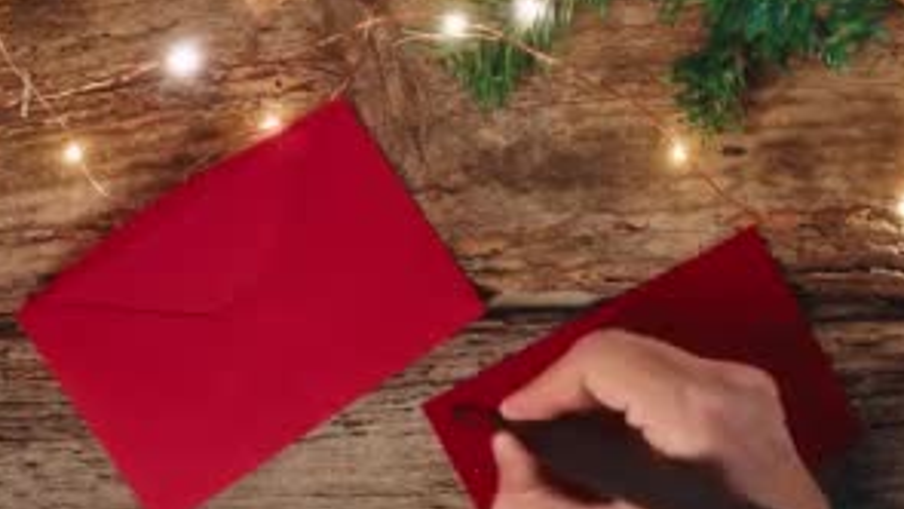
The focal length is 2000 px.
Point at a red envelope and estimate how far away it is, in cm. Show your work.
Position in the image: (246, 311)
Opposite edges: (87, 415), (412, 200)
Size in the image = sqrt((412 - 87)^2 + (415 - 200)^2) = 390 px
True size ≈ 16.9 cm
Distance from the camera = focal length * true size / size in the image = 2000 * 16.9 / 390 = 86.7 cm
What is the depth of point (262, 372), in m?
0.869
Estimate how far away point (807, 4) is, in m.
0.773
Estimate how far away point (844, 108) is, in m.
0.870
